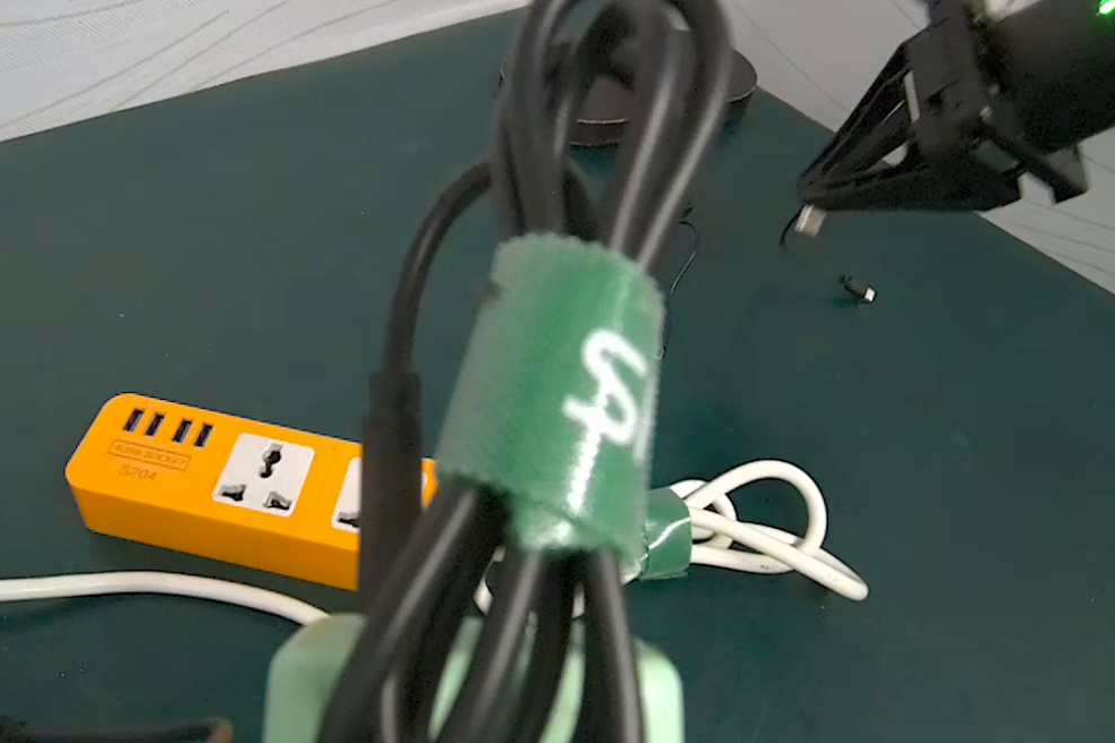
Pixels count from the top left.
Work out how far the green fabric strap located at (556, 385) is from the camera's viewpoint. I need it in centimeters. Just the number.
6.8

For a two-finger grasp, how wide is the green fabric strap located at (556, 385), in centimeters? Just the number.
1.9

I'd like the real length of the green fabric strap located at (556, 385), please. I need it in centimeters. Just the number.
2.7

